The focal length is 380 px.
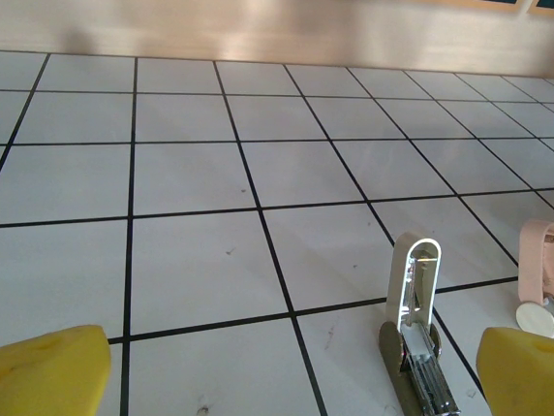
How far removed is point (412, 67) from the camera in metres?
0.613

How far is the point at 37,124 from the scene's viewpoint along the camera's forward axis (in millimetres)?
360

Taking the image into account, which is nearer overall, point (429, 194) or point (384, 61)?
point (429, 194)

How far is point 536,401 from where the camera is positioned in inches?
2.84

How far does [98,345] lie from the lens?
91 millimetres

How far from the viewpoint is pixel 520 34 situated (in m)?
0.624

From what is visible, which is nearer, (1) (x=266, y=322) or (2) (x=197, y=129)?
(1) (x=266, y=322)

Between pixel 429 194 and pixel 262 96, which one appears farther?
pixel 262 96

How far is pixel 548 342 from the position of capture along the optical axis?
79 mm

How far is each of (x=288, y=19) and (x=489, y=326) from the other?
1.456ft

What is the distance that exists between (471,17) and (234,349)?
2.018ft

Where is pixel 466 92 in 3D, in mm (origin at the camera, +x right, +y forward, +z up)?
(292, 577, 177)

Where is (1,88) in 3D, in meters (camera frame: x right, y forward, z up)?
(-0.283, 0.398, 0.122)

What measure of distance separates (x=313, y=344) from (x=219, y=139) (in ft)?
0.754

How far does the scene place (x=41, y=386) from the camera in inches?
2.83

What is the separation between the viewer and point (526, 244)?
0.811 feet

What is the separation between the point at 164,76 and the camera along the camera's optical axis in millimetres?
469

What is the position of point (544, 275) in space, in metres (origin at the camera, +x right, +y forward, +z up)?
(0.182, 0.253, -0.046)

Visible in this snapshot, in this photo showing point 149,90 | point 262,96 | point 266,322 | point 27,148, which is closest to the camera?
point 266,322

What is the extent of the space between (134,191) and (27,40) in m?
0.299

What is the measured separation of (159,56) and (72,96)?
14.4cm

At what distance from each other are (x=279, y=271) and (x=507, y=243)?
0.682ft

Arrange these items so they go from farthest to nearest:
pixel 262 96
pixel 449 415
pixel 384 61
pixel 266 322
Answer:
pixel 384 61 > pixel 262 96 > pixel 266 322 > pixel 449 415
